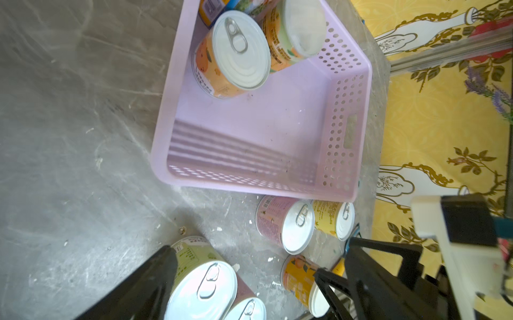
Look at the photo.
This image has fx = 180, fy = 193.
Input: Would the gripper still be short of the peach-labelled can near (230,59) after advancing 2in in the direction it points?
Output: Yes
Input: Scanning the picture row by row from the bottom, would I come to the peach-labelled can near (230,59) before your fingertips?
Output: No.
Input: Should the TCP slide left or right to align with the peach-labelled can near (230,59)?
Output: Left for the peach-labelled can near (230,59).
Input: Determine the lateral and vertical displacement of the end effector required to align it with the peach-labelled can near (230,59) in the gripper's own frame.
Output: It's 1.1in to the left and 3.4in up in the gripper's frame.
